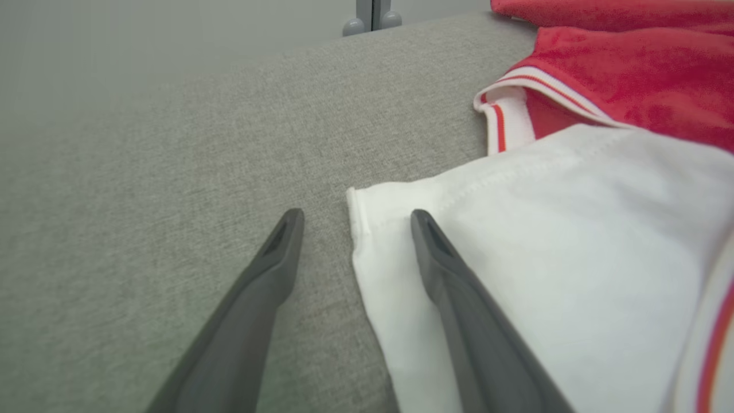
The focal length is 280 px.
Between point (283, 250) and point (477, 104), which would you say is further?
point (477, 104)

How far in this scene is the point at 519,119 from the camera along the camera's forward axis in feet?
0.417

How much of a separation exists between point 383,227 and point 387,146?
44 millimetres

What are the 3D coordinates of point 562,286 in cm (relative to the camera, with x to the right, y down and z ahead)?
(5.7, 2.5, 8.0)

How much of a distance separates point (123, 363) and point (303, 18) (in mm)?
473

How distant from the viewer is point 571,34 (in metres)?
0.132

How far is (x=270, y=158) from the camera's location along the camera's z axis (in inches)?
5.11

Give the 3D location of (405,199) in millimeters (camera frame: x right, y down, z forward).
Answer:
(16, 0, 112)

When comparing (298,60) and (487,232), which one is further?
(298,60)

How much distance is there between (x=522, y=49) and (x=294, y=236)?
197 millimetres

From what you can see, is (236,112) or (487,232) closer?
(487,232)

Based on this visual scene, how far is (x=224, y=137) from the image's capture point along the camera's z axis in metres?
0.140

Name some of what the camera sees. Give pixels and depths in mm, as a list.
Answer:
- garment (545,258): 86 mm
- bare grey table (144,172): 128 mm

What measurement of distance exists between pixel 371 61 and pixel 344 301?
155mm

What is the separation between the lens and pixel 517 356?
0.056 m

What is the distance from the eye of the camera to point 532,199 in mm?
100

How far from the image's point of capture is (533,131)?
0.124m

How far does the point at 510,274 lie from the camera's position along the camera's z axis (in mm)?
84
